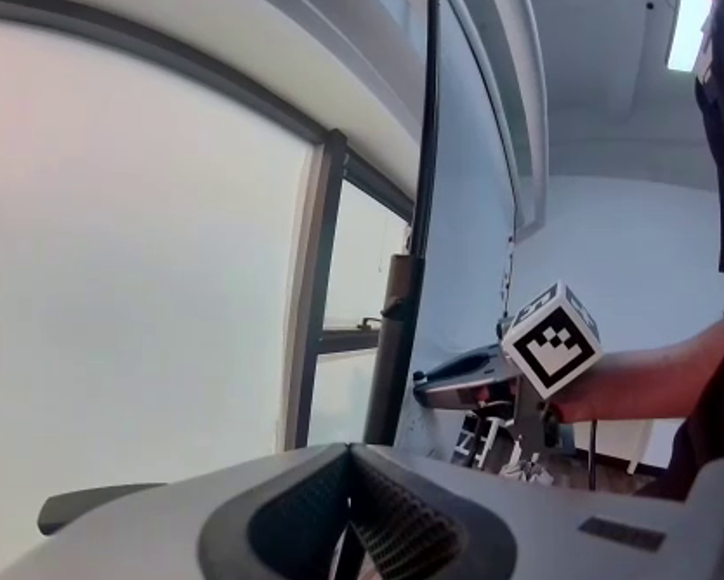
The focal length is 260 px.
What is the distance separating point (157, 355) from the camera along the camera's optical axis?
619 mm

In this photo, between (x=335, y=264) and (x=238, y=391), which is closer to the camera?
(x=238, y=391)

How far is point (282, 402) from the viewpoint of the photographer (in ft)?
3.24

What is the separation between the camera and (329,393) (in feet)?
3.99

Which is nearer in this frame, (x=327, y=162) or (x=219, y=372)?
(x=219, y=372)

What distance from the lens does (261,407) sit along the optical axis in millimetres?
926

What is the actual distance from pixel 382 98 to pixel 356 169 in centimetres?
38.7

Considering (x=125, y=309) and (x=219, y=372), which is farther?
(x=219, y=372)

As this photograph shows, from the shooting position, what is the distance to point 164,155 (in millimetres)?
598

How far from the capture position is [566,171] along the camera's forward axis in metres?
2.03

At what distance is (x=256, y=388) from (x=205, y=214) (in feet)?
2.12

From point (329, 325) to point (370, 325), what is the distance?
333mm

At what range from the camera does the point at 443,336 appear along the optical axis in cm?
39.0

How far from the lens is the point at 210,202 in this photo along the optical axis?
2.404 ft

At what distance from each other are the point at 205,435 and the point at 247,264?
622 millimetres

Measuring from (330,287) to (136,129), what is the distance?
91.3 centimetres

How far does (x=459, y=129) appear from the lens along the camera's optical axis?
0.39 m

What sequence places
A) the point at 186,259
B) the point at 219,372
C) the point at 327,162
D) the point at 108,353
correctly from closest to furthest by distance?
the point at 108,353 < the point at 186,259 < the point at 219,372 < the point at 327,162

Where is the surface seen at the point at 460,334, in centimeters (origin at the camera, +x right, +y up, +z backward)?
(19.0, -8.2, -48.4)

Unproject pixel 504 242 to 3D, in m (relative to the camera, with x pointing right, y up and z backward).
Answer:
(0.551, 0.191, -0.963)

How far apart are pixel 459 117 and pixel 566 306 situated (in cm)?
36.6

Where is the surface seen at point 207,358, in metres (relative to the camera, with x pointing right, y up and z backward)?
(-0.501, -0.217, -0.747)

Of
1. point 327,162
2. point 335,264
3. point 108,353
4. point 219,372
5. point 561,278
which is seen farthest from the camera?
point 561,278
